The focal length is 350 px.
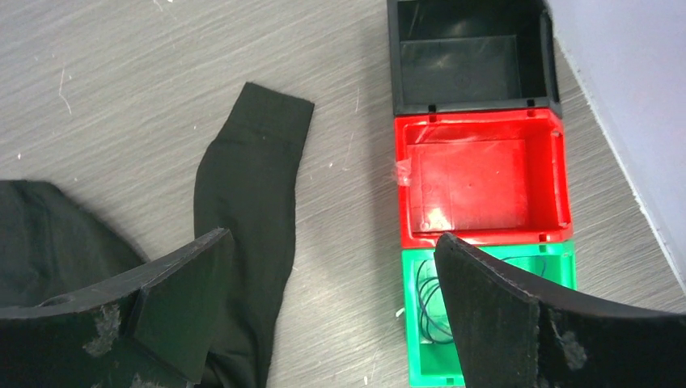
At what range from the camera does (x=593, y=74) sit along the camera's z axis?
399 millimetres

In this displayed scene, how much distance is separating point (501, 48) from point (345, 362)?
1.299ft

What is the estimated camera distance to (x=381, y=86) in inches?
15.82

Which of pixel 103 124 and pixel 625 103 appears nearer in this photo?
pixel 625 103

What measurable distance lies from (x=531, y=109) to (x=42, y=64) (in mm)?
550

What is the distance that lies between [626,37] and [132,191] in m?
0.56

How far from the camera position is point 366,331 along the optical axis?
386 millimetres

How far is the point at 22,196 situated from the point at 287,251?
12.25 inches

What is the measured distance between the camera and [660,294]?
375mm

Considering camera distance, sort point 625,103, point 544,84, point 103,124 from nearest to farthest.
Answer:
point 544,84
point 625,103
point 103,124

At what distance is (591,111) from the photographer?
39.3 centimetres

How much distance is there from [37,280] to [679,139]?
0.69 m

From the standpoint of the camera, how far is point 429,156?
0.39 m

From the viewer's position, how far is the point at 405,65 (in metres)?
0.40

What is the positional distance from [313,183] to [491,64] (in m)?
0.24

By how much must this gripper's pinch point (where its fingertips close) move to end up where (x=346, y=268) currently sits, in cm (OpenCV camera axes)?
(1.2, 6.1, 24.1)

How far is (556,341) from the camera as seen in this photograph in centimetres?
6.8

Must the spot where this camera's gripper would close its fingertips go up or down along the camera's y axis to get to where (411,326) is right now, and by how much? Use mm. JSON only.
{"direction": "down", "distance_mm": 94}

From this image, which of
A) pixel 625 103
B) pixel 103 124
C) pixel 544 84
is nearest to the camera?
pixel 544 84

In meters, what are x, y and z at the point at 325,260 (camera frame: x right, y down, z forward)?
(-0.015, 0.070, 0.392)

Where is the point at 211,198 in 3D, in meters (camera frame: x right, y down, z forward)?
(-0.142, 0.000, 0.389)

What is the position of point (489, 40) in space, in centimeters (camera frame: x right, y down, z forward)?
(17.2, -18.1, 39.8)

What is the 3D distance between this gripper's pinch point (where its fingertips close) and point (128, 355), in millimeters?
86

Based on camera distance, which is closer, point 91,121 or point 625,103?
point 625,103

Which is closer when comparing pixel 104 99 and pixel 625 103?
pixel 625 103

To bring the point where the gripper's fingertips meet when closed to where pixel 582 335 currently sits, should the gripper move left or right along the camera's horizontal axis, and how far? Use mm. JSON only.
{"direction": "right", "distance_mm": 46}

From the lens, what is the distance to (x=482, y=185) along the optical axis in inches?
15.28
